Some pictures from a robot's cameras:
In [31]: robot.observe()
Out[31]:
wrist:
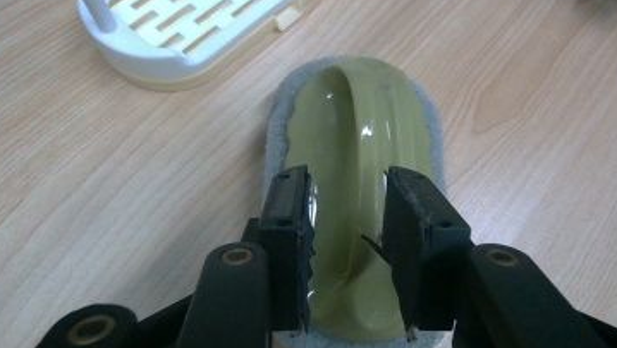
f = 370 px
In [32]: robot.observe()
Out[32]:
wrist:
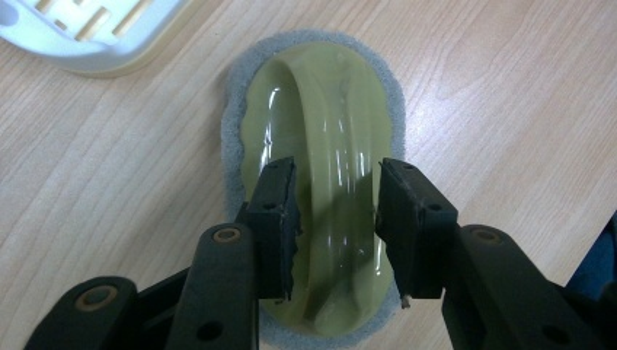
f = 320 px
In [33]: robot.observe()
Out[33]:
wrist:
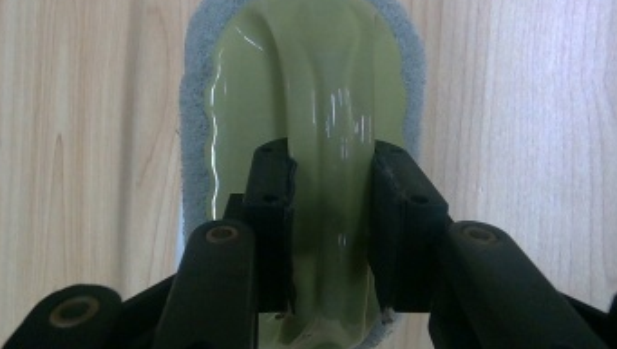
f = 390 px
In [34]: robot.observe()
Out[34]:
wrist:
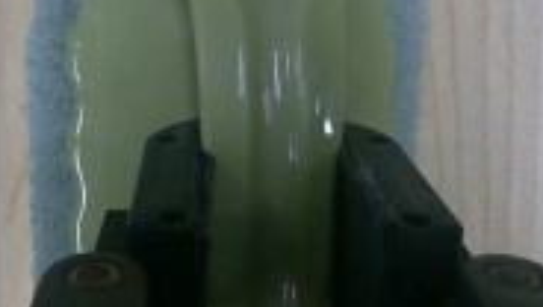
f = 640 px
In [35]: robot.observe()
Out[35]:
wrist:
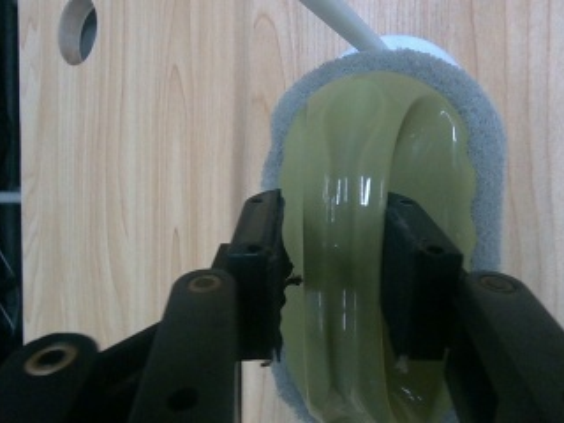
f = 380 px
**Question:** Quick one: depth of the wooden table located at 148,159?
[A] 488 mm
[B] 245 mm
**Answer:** B

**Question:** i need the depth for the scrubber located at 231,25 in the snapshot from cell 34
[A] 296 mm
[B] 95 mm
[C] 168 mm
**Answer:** B

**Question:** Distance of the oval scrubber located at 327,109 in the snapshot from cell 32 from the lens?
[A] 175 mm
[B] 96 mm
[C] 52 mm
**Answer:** B

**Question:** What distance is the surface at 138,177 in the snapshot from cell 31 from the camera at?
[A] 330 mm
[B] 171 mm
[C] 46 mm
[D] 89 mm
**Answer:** B

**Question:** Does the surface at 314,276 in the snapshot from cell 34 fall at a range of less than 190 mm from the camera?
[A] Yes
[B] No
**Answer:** A

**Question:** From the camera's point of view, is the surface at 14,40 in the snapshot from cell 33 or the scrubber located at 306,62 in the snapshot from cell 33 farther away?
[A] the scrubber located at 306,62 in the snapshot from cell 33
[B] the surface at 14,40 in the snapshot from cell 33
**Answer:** B

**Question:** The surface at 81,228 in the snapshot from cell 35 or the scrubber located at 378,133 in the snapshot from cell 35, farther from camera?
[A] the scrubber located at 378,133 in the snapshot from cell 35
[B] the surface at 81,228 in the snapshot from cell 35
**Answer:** B

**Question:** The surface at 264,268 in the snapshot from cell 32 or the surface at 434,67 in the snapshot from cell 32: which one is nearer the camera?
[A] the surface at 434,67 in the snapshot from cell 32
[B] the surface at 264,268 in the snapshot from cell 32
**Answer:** B

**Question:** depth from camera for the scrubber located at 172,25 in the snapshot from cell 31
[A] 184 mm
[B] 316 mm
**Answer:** A

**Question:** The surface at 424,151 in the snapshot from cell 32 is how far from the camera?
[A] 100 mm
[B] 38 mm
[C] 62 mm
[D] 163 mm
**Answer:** D

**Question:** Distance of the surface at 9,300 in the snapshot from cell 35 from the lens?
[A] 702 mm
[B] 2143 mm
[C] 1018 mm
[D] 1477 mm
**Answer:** D

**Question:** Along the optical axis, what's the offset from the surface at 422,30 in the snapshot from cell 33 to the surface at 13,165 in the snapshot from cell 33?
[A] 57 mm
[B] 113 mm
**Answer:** A

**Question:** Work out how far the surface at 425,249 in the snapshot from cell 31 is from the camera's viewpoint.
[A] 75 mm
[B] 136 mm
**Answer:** A

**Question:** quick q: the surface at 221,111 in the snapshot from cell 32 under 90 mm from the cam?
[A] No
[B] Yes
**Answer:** A

